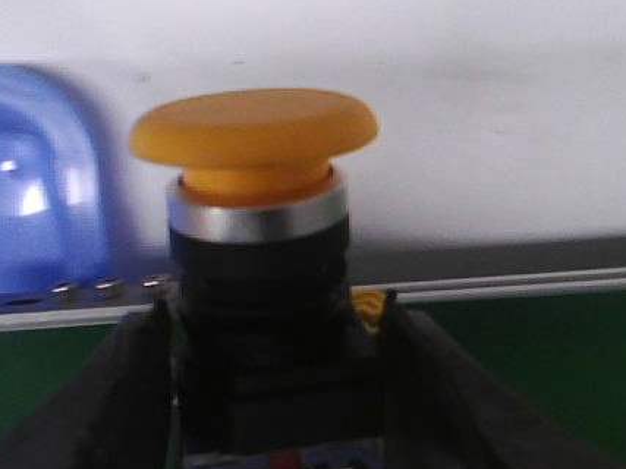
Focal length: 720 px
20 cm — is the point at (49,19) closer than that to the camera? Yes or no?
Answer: No.
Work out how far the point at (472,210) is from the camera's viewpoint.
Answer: Roughly 27.6 cm.
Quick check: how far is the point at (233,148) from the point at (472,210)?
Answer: Roughly 18.8 cm.
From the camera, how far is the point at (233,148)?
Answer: Roughly 10.2 cm.
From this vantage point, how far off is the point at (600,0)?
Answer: Roughly 26.4 cm.
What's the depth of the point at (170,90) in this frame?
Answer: Roughly 26.4 cm.
